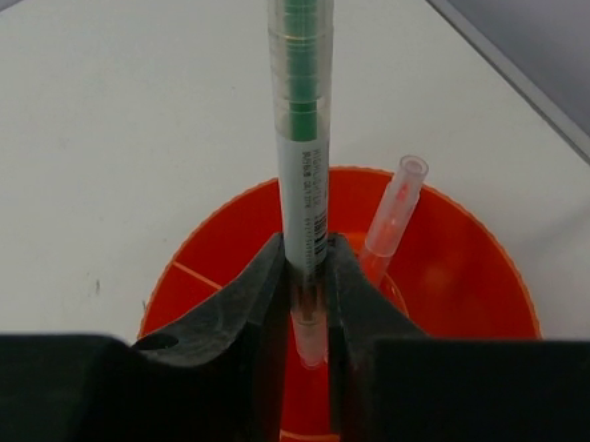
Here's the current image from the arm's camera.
Of the spot at pixel 228,51 and the spot at pixel 534,92, which one is farther from the camera?
A) the spot at pixel 534,92 B) the spot at pixel 228,51
B

Of the spot at pixel 512,280 and the spot at pixel 305,24, which one is farther from the camera?
A) the spot at pixel 512,280 B) the spot at pixel 305,24
A

Of the spot at pixel 63,208 and the spot at pixel 501,155, which one is farther from the camera?
A) the spot at pixel 63,208 B) the spot at pixel 501,155
A

15 cm — is the spot at pixel 151,240 closer than that to the camera?
A) Yes B) No
B

distance the spot at pixel 151,240 and the spot at pixel 534,92
A) 27 cm B) 15 cm
A

